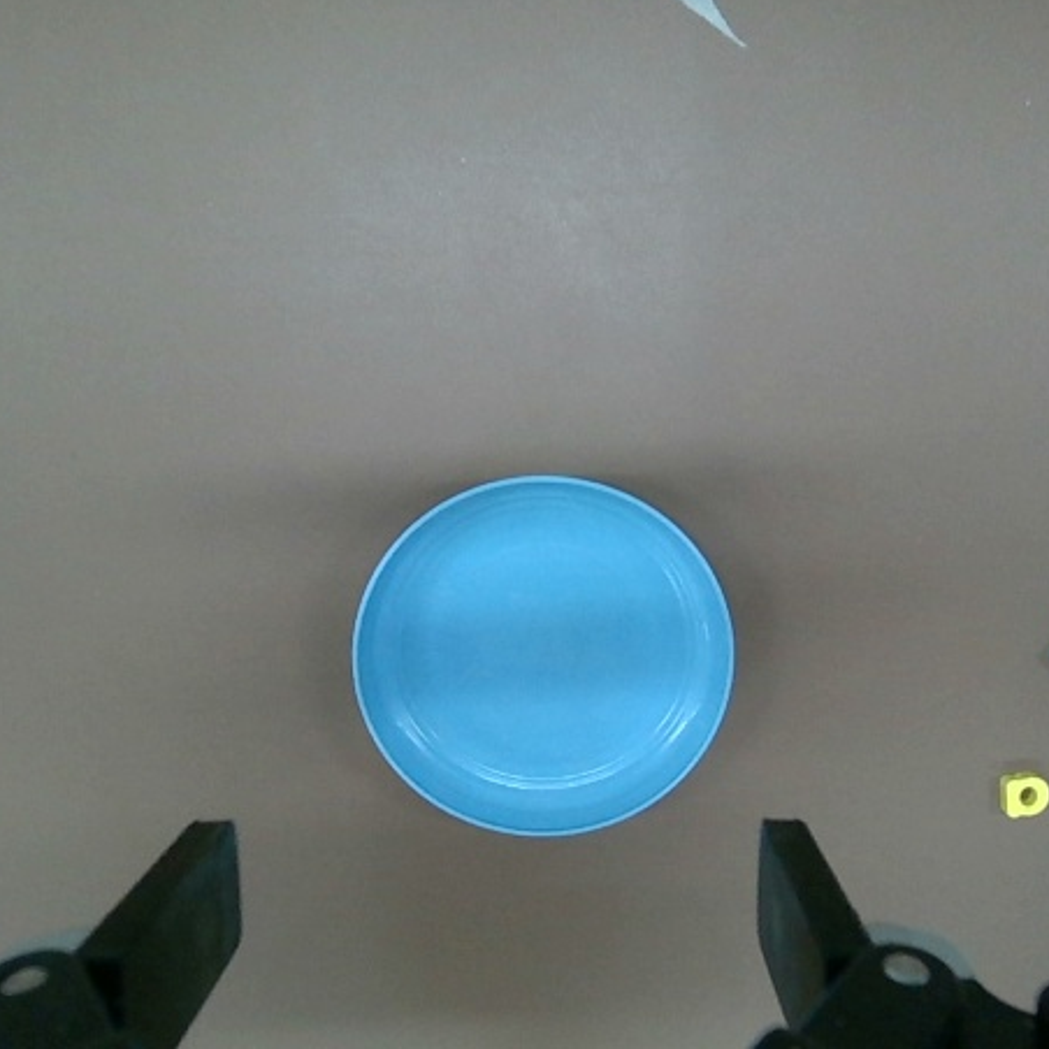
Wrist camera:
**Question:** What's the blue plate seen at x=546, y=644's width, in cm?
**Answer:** 19.7 cm

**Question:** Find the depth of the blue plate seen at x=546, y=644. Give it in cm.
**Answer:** 48.5 cm

